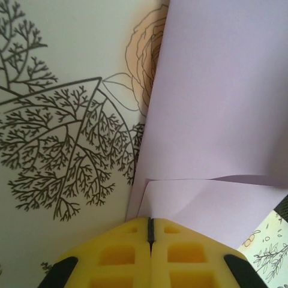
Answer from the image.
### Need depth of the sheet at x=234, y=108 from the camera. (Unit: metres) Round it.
around 0.10 metres

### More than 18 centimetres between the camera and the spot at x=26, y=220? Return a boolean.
false

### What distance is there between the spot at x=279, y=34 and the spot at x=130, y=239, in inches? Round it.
around 4 inches

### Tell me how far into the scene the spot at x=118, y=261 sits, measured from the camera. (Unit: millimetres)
around 73 millimetres

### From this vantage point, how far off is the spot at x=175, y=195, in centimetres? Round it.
around 10 centimetres

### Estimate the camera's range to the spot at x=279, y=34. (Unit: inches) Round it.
around 4 inches

